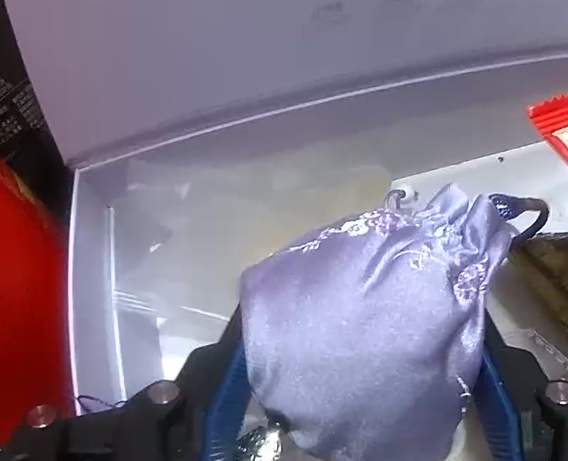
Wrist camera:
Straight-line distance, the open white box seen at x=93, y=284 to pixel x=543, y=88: 16.7 cm.
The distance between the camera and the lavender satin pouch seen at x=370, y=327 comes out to 8.3 cm.
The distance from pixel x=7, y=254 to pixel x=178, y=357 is 6.6 cm.
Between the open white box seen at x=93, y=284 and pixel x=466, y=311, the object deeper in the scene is the open white box seen at x=93, y=284.
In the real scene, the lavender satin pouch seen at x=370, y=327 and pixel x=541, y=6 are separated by 11.8 cm, point to point.
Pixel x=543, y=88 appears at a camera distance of 13.3 cm.
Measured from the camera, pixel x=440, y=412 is 7.9 cm away.
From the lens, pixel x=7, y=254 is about 10.0 cm away.
